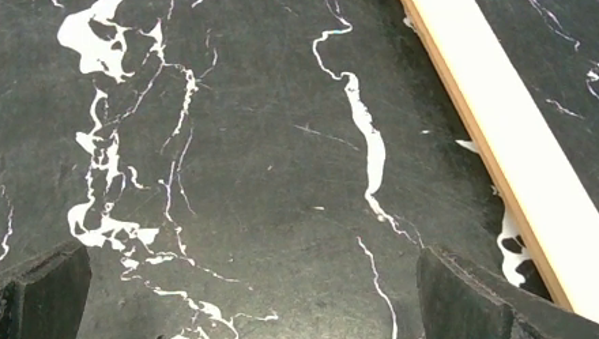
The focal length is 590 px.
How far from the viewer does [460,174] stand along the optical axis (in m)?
0.20

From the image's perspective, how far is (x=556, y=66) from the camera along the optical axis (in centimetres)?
21.9

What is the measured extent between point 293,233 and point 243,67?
0.07m

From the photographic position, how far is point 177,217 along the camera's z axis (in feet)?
0.63

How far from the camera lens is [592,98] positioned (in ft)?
0.70

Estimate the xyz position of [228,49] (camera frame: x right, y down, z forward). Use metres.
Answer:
(-0.027, -0.045, 0.223)

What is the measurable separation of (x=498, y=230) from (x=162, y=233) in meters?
0.11

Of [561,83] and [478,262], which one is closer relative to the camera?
[478,262]

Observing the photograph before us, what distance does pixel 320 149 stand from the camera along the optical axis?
0.20 meters

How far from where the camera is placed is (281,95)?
214mm

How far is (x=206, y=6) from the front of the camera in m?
0.23

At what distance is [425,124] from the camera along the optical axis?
8.20 inches

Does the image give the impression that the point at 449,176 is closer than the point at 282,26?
Yes

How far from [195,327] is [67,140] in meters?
0.08

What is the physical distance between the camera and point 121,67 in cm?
22.0

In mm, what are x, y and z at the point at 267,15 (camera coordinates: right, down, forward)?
(-13, -59, 230)

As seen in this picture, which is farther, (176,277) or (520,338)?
(176,277)

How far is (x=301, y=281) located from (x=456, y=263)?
0.07 m

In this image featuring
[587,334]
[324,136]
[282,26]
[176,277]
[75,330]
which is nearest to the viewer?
[587,334]

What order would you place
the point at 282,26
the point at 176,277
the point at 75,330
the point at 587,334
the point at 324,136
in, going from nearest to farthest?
1. the point at 587,334
2. the point at 75,330
3. the point at 176,277
4. the point at 324,136
5. the point at 282,26

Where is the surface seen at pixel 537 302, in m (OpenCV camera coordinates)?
(0.041, 0.023, 0.103)

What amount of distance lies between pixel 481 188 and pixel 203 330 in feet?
0.33
